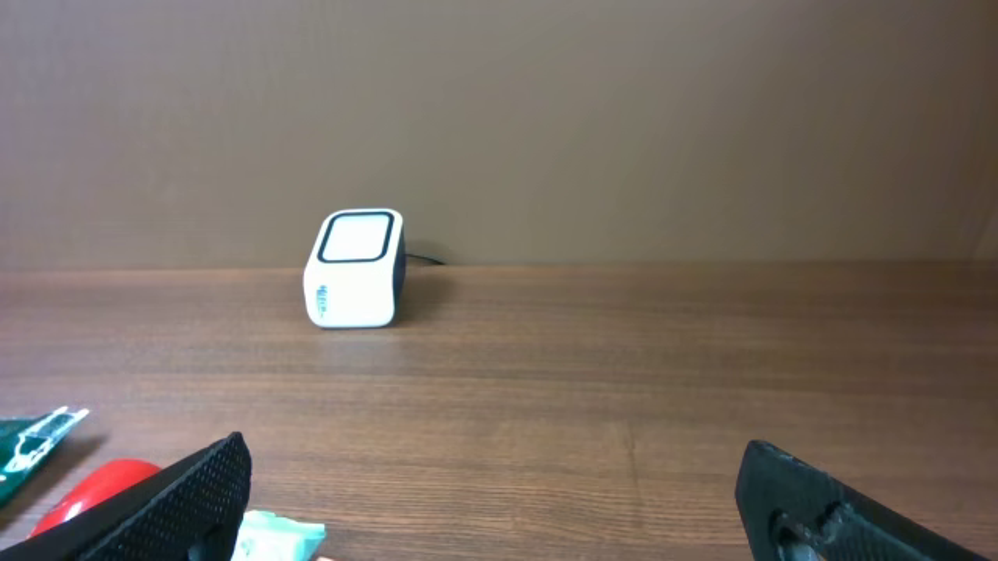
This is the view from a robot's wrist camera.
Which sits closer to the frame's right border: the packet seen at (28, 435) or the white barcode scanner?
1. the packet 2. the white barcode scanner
2

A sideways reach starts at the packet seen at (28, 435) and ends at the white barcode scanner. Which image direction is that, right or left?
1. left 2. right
2

